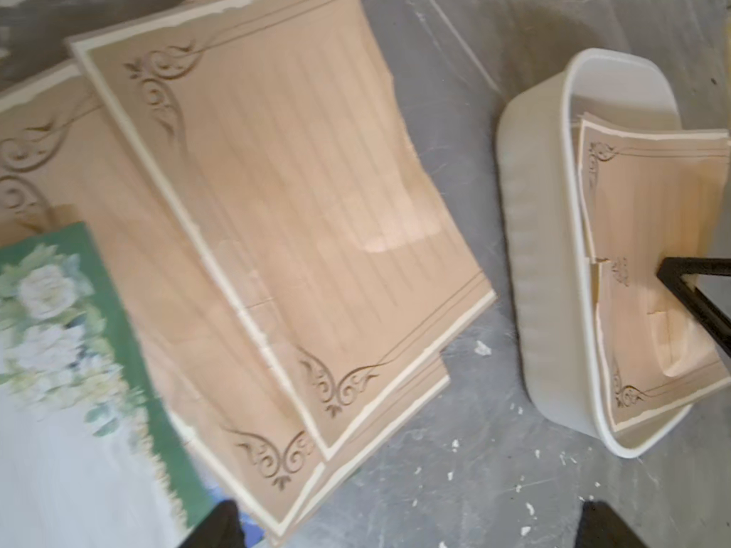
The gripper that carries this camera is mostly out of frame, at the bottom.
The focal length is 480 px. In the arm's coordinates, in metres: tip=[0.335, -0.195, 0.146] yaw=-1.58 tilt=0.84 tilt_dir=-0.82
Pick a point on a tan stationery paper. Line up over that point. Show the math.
Tan stationery paper: at (242, 86)
Going straight down, the gripper lands at: (212, 410)
Gap right in the picture ≈ 0.009 m
Gap up in the picture ≈ 0.127 m
Picture right, in the arm's axes = (cos(yaw), sin(yaw)) = (cos(-1.58), sin(-1.58)) = (-0.009, -1.000)
Picture up, in the arm's axes = (-sin(yaw), cos(yaw)) = (1.000, -0.009)
Move = gap right × picture right + gap up × picture up = 0.009 × (-0.009, -1.000) + 0.127 × (1.000, -0.009) = (0.127, -0.010) m
Target = tip + move = (0.335, -0.195) + (0.127, -0.010) = (0.462, -0.205) m
Distance to move = √(0.127² + (-0.010)²) = 0.127 m
Lined up before moving (within 0.02 m)? 0.127 ≥ 0.02, so no
